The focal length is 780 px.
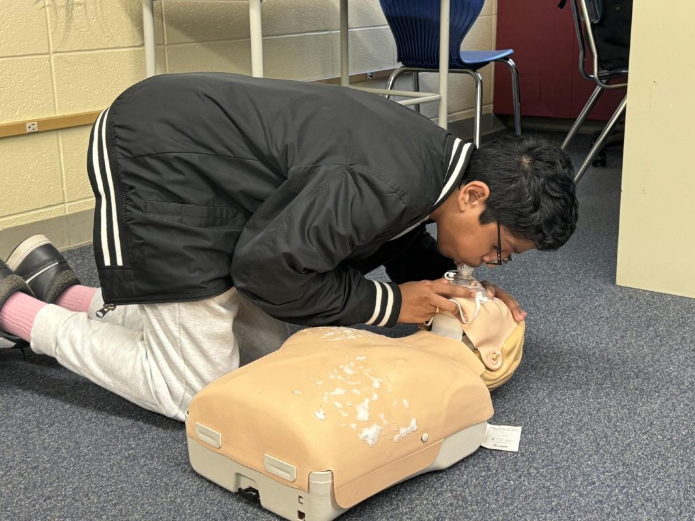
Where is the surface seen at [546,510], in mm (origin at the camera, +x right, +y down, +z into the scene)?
(283, 356, 1108)

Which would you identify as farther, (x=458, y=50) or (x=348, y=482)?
(x=458, y=50)

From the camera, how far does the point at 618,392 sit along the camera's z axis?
57.6 inches

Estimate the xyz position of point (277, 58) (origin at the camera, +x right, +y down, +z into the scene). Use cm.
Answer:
(-26, -75, 291)

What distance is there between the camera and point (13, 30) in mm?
2136

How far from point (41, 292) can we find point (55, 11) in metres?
0.98

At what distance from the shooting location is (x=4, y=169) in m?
2.18

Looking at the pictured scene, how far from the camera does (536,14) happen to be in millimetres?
3960

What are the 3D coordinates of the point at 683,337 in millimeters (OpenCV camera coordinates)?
(735, 169, 1698)

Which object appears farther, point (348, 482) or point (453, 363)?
point (453, 363)

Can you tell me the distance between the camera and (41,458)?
1255mm

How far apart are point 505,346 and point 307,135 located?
20.4 inches

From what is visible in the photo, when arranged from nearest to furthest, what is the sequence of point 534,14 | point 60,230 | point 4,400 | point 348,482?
1. point 348,482
2. point 4,400
3. point 60,230
4. point 534,14

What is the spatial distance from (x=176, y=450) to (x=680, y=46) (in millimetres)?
1416

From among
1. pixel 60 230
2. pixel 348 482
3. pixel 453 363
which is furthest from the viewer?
pixel 60 230

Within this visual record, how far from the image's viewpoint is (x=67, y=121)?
230cm

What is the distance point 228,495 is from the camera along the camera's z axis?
1.15 metres

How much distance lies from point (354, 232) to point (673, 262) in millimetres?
1092

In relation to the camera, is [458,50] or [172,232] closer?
[172,232]

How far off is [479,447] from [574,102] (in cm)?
307

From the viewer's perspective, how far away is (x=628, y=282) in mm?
2008

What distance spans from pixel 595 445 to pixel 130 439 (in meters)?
0.77

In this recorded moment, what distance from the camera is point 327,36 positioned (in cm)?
311
